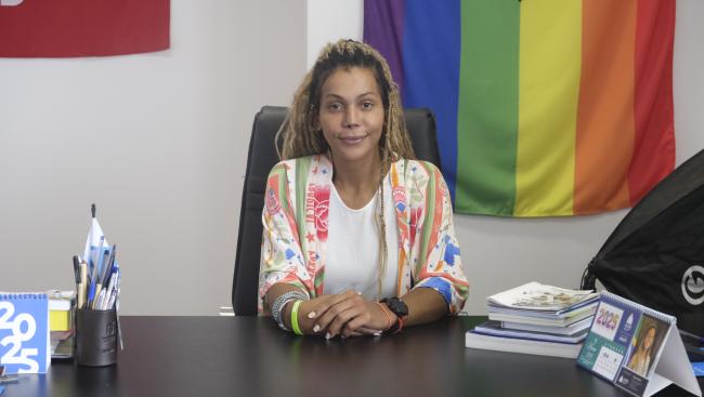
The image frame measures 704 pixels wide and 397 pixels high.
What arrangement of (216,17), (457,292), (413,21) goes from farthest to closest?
(216,17) → (413,21) → (457,292)

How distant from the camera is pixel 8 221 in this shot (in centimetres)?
349

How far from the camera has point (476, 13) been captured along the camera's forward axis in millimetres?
2938

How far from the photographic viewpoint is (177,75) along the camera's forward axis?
11.5 feet

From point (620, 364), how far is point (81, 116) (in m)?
2.87

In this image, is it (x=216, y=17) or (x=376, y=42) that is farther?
(x=216, y=17)

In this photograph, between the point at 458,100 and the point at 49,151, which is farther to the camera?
the point at 49,151

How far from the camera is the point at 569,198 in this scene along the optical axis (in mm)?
3014

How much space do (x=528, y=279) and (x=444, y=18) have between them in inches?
39.9

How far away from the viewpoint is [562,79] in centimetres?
295

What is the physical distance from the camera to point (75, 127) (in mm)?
3506

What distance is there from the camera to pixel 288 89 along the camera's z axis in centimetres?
347

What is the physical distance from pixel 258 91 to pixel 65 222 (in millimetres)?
985

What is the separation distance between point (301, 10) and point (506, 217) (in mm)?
1243

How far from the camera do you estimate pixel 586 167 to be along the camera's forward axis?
2982 mm

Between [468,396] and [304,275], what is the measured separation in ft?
2.48

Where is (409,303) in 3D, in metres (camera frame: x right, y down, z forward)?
(0.11, 0.20, 1.55)

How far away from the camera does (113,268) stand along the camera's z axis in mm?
1242

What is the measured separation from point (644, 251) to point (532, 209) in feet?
3.79

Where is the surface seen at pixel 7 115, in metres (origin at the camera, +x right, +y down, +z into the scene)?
(-1.46, -0.35, 3.50)

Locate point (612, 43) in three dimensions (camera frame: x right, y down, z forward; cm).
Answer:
(93, -55, 295)

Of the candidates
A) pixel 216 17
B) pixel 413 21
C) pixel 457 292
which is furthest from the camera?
pixel 216 17

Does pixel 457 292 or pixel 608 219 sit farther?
pixel 608 219
